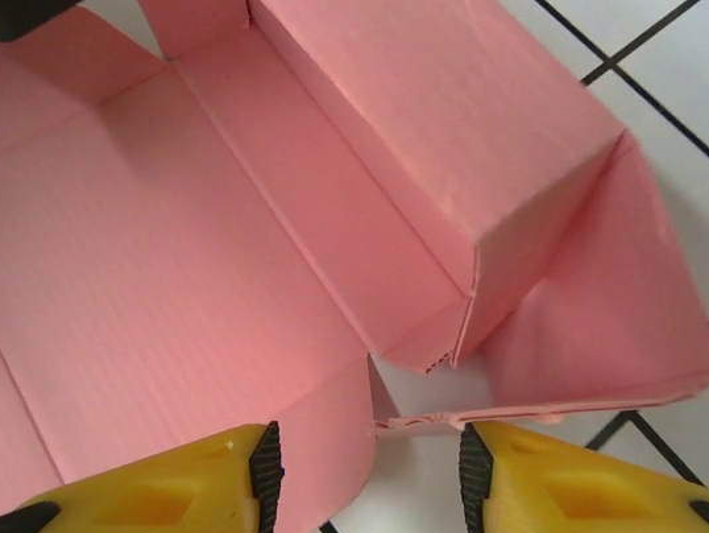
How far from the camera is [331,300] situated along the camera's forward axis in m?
0.183

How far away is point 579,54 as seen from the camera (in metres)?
0.217

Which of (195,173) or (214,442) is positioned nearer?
(214,442)

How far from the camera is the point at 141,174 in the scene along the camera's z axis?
0.196 metres

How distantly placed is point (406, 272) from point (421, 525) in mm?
82

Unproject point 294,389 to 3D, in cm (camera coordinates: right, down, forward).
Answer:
(-2.0, 4.1, 17.4)

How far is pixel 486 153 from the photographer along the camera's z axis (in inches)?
3.23

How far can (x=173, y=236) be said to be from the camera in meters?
0.189

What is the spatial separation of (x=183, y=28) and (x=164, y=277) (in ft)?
0.317

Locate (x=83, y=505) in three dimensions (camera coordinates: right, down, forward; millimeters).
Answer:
(-33, 29, 64)

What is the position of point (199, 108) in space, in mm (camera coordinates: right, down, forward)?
(-61, -62, 205)

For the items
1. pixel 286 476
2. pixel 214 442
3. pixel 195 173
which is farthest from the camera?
pixel 195 173

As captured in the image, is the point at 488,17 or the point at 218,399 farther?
the point at 218,399

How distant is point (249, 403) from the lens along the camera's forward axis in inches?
6.77

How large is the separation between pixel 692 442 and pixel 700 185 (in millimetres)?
97

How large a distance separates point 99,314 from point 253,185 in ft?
0.231

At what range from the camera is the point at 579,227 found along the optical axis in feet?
0.379

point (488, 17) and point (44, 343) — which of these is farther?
point (44, 343)

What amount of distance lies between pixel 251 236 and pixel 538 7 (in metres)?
0.160

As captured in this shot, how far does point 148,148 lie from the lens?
199 millimetres

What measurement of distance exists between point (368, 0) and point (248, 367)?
0.404 ft

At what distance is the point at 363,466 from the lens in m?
0.167

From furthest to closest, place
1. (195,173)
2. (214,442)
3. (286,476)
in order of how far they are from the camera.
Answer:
(195,173), (286,476), (214,442)
